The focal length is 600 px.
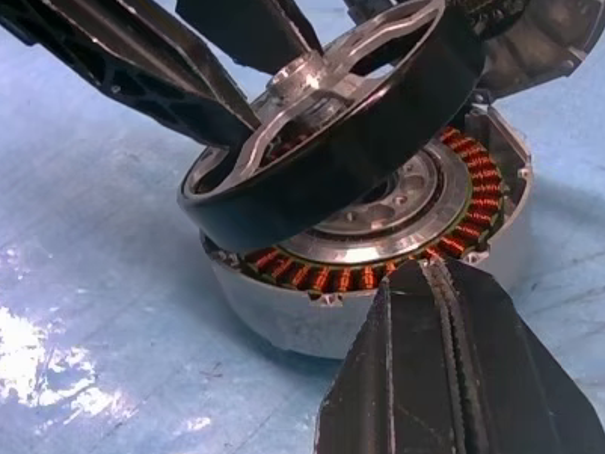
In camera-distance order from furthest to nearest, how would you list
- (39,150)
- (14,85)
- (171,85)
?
1. (14,85)
2. (39,150)
3. (171,85)

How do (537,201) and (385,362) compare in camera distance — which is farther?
(537,201)

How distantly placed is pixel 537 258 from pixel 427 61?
0.275 feet

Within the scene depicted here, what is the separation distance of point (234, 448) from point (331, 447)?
9.9 cm

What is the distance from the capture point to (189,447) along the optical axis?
16.0 cm

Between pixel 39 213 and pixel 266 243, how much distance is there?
154mm

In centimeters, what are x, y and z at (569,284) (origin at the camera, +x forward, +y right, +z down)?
(16.6, 7.7, 1.7)

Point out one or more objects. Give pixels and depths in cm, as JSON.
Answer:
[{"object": "motor housing", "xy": [383, 245], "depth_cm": 15.5}]

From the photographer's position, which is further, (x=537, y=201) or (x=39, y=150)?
(x=39, y=150)

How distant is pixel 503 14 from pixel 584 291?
8.1 centimetres

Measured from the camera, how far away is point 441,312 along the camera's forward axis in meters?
0.078

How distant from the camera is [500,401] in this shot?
0.211ft

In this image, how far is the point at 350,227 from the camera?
162 mm

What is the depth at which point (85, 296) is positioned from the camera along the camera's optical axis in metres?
0.212

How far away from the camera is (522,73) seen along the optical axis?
0.164 meters

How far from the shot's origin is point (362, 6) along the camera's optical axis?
0.190 metres

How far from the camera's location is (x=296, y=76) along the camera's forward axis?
0.155 metres

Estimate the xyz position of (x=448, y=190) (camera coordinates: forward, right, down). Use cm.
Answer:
(16.4, 4.1, -1.0)
